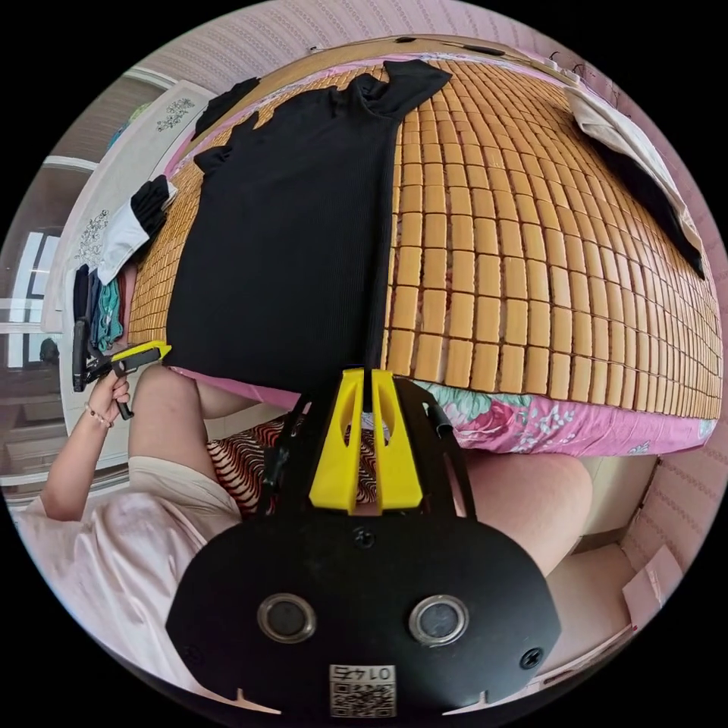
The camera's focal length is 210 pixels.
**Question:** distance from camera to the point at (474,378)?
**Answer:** 0.157 meters

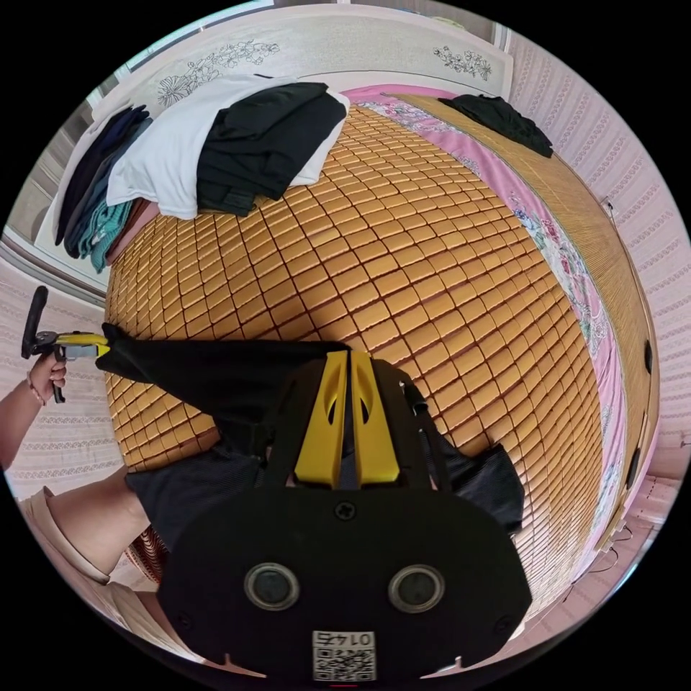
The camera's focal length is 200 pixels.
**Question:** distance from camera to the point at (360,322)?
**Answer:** 0.205 meters

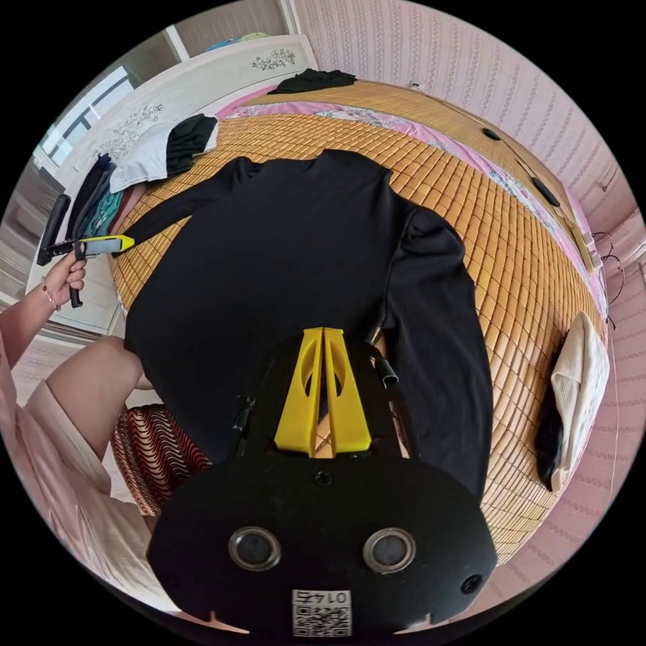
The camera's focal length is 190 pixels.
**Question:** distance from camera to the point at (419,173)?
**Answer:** 0.277 meters

